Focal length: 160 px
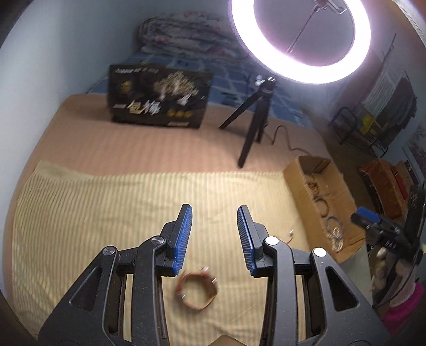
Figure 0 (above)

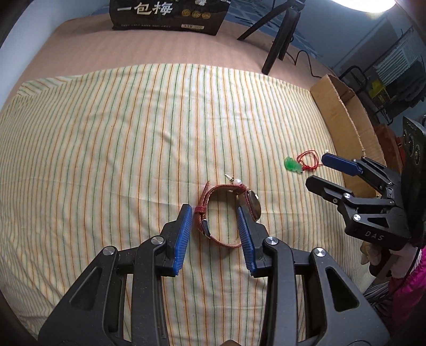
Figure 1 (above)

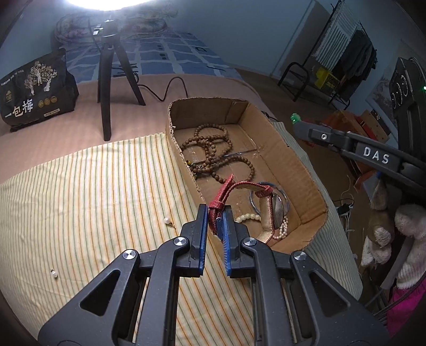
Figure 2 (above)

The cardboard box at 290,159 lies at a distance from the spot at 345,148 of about 168 mm.
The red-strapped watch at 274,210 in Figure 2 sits 124 mm from the camera.
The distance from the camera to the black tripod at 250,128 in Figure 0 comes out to 337 mm.
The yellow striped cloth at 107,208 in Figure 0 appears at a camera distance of 229 mm.
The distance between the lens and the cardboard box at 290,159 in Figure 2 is 258 mm.
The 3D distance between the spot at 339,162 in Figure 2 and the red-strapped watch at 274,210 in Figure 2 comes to 1479 mm.
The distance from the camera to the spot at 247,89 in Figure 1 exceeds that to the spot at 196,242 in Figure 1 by 83 mm.
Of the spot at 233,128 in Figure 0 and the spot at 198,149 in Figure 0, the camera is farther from the spot at 233,128 in Figure 0.
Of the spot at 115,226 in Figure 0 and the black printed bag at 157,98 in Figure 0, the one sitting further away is the black printed bag at 157,98 in Figure 0.
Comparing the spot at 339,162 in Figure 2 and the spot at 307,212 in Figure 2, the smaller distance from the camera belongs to the spot at 307,212 in Figure 2.
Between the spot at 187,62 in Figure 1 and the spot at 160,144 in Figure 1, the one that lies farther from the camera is the spot at 187,62 in Figure 1.
